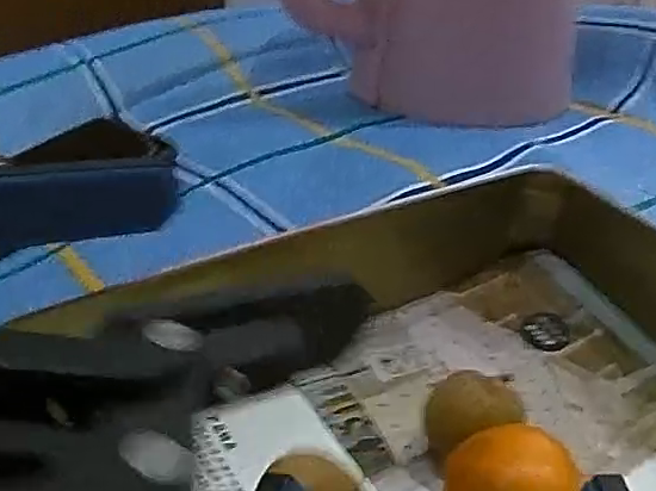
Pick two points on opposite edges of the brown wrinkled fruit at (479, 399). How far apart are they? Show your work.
Physical size: about 2.5 cm
Edge pixels: (425, 425), (510, 386)
Apparent size = sqrt((510 - 425)^2 + (425 - 386)^2) = 94 px
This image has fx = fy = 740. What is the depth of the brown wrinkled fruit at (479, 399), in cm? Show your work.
Depth = focal length * physical size / apparent size = 740 * 2.5 / 94 = 19.7 cm
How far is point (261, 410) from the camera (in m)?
0.212
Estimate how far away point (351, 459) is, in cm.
20.0
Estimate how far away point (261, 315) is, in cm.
11.9
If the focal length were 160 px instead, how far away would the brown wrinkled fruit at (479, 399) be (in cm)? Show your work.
Depth = focal length * physical size / apparent size = 160 * 2.5 / 94 = 4.3 cm
